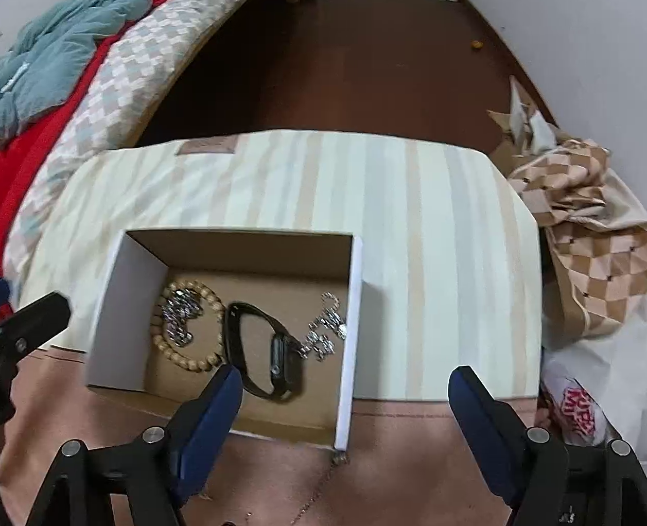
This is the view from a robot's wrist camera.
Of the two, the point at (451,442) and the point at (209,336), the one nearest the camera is the point at (451,442).
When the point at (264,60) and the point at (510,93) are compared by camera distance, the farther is the point at (264,60).
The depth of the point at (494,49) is 113.6 cm.
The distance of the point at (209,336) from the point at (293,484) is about 13.1 cm.
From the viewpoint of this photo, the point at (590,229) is 47.3 cm away.
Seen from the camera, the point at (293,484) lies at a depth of 18.7 cm.
